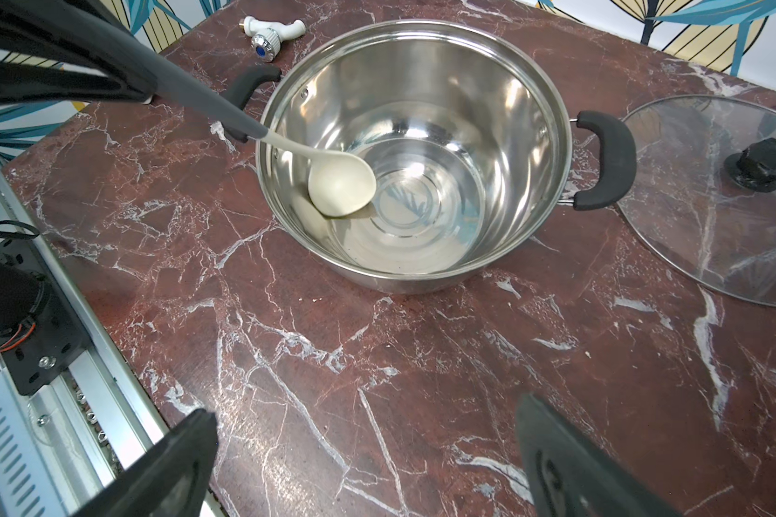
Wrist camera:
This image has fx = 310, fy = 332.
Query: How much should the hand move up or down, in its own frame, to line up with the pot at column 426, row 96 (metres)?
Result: The gripper should go 0.058 m up.
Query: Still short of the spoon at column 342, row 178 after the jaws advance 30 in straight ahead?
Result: no
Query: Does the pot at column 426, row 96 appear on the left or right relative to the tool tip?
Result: Right.
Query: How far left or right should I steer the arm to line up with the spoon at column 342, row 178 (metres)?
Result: Roughly 0.027 m to the left.
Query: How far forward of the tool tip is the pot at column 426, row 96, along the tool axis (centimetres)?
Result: About 32.1 cm.
